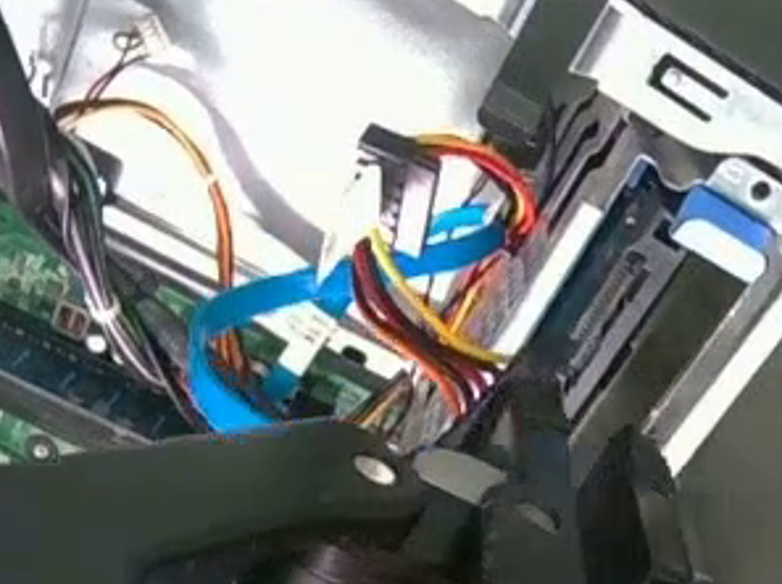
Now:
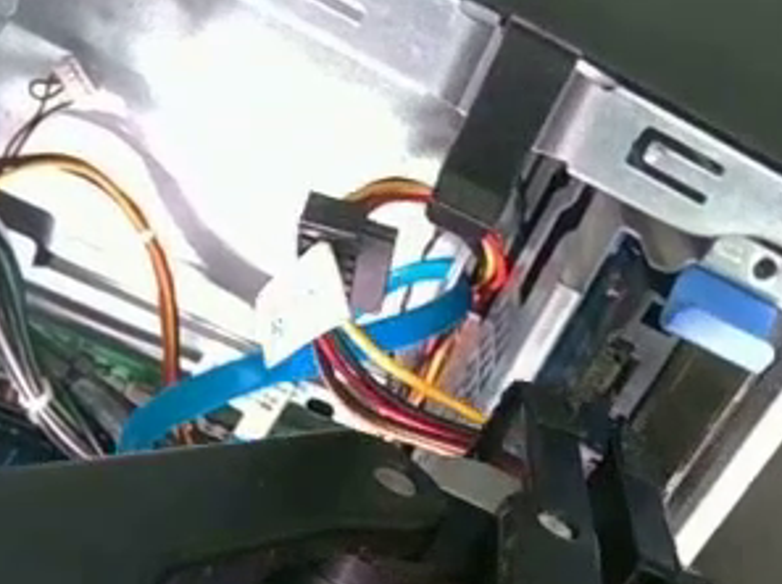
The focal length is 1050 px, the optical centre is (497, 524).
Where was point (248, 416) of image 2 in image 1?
[292, 346]
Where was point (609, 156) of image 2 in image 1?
[633, 78]
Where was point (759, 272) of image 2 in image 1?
[755, 193]
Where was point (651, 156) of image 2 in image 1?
[668, 79]
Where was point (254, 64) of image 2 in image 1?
[316, 30]
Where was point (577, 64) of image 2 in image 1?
out of view
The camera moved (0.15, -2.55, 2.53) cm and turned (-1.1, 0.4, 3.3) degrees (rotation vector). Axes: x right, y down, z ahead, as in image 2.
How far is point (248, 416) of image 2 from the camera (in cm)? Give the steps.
Same point in image 1: (292, 346)
Lens distortion: small
Without the rotation = (292, 346) rotated by (1.1, -0.4, -3.3) degrees = (273, 337)
Parallax in y = 337 - 416 = -79 px
Pixels from centre = 337 - 524 = -187 px
Depth = (focal length * move down - pixels from centre * move ahead) / parallax = (1050 * (-2.55) - (-187) * 2.53) / (-79) = (-2677.5 - (-473.11)) / (-79) = -2204.39 / (-79) = 27.9 cm
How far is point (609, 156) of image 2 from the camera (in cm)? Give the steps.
Same point in image 1: (633, 78)
Lens distortion: small
Without the rotation = (633, 78) rotated by (1.1, -0.4, -3.3) degrees = (600, 47)
Parallax in y = 47 - 156 = -109 px
Pixels from centre = 47 - 524 = -477 px
Depth = (focal length * move down - pixels from centre * move ahead) / parallax = (1050 * (-2.55) - (-477) * 2.53) / (-109) = (-2677.5 - (-1206.81)) / (-109) = -1470.69 / (-109) = 13.5 cm
